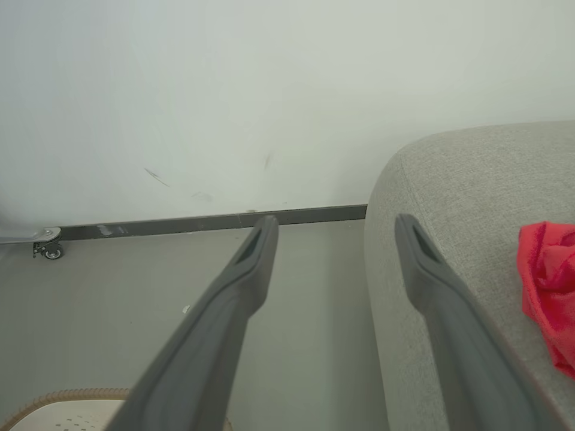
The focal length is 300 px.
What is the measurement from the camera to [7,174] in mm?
706

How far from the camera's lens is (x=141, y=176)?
690 millimetres

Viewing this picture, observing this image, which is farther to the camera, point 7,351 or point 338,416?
point 7,351

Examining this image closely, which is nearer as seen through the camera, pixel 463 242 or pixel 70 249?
pixel 463 242

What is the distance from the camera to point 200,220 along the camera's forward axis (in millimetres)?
763

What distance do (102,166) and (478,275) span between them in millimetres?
738

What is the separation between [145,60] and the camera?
529 mm

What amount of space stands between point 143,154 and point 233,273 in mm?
651

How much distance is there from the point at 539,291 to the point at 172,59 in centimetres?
59.2

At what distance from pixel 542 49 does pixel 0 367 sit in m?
1.121

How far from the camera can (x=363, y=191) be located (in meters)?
0.673

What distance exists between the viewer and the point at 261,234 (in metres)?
0.099

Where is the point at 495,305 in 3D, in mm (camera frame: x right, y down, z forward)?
(128, 56, 169)

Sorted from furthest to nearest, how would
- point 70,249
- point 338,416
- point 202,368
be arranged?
1. point 70,249
2. point 338,416
3. point 202,368

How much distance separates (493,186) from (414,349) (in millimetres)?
150

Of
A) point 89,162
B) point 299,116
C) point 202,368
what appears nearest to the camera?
point 202,368

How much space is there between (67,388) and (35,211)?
1.509ft

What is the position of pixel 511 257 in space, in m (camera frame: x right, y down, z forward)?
(0.149, 0.028, 0.182)

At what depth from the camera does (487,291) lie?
177 mm

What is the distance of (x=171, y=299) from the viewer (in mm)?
635

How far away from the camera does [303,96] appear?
54.5cm

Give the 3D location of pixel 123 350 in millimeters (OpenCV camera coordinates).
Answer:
(-296, 245, 564)

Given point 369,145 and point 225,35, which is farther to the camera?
point 369,145
